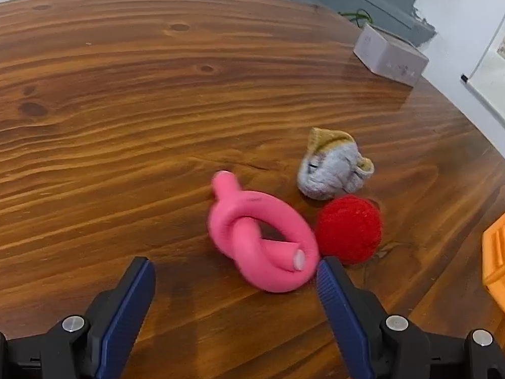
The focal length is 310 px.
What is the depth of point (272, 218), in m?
0.17
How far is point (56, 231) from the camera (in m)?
0.15
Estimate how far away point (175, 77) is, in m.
0.28
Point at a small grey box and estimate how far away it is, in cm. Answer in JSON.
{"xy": [386, 54], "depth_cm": 41.0}
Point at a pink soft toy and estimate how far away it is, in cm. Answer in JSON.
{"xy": [276, 266], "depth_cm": 15.4}
